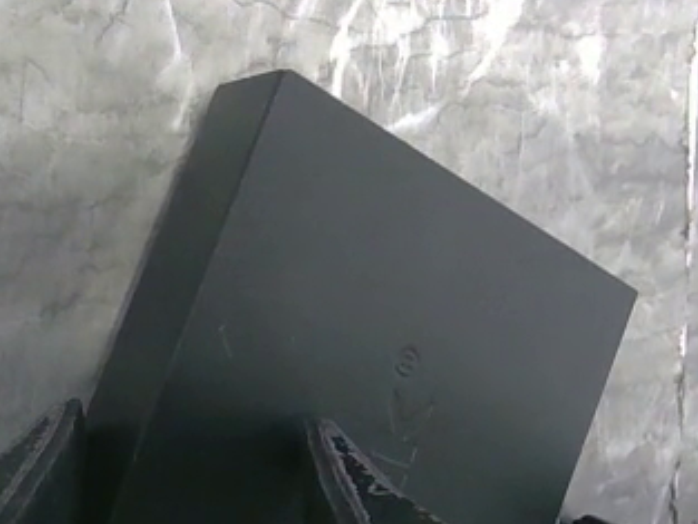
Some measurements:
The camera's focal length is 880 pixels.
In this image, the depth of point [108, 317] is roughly 6.2 inches.
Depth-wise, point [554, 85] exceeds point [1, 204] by 2.7 inches.
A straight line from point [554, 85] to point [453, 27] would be 1.2 inches long.
